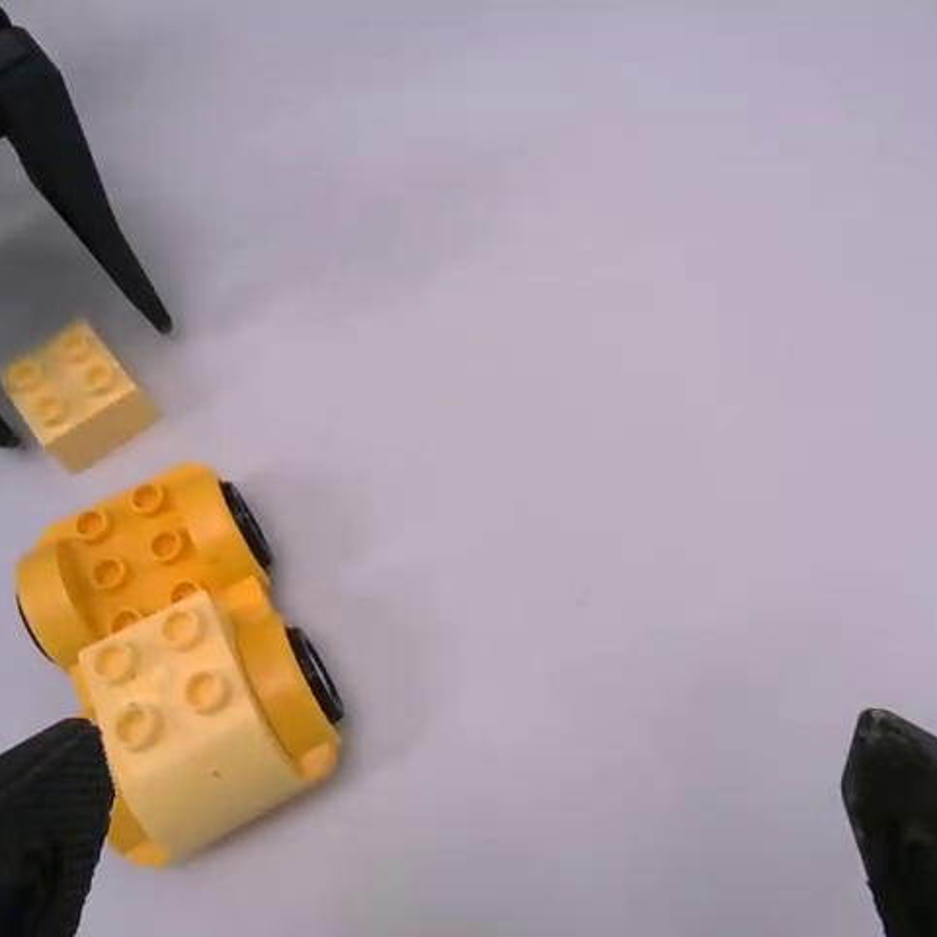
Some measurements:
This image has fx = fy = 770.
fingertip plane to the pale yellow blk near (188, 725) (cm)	5.6
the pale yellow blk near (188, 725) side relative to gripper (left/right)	left
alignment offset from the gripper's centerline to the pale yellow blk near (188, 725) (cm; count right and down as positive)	(-6.2, 4.9)
